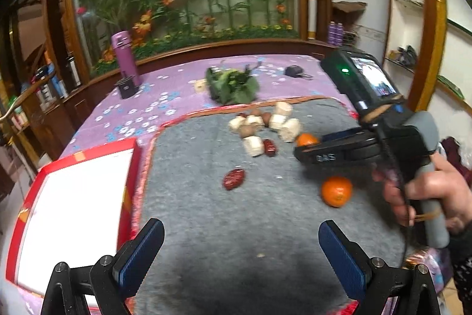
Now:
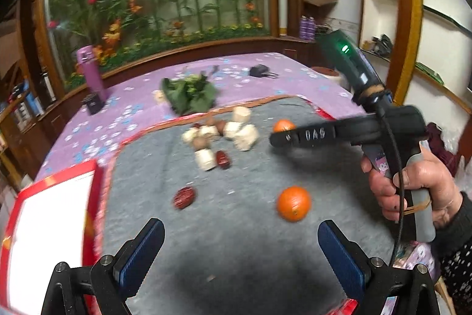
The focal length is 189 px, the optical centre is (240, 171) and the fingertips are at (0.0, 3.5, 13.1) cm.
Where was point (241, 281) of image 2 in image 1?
[287, 261]
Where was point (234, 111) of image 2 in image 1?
[276, 105]
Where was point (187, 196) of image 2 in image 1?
[236, 178]
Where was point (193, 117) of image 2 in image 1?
[236, 107]
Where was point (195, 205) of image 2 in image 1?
[243, 187]
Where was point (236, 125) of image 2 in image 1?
[282, 118]
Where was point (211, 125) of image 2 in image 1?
[257, 116]
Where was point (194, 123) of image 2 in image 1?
[238, 113]
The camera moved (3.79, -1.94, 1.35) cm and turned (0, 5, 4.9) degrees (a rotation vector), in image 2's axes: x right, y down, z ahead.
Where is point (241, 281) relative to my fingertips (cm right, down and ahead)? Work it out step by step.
Same point in image 1: (287, 261)
Lens distortion: too large to triangulate
Depth ≈ 14.9 cm
Right of the camera ≈ 0.1 cm
Down from the camera ≈ 9.9 cm
From the fingertips = (right, down, depth) - fingertips = (0.1, 9.9, 14.9) - (0.0, 3.5, 13.1) = (0.1, 6.4, 1.8) cm
Would closing now pinch that exact spot? no
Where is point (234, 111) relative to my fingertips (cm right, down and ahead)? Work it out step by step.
Same point in image 1: (276, 105)
Lens distortion: too large to triangulate
Depth ≈ 32.1 cm
Right of the camera ≈ -1.1 cm
Down from the camera ≈ -10.6 cm
From the fingertips = (right, down, depth) - fingertips = (-1.1, -10.6, 32.1) - (0.0, 3.5, 13.1) = (-1.1, -14.1, 19.0) cm
Would closing now pinch that exact spot? no
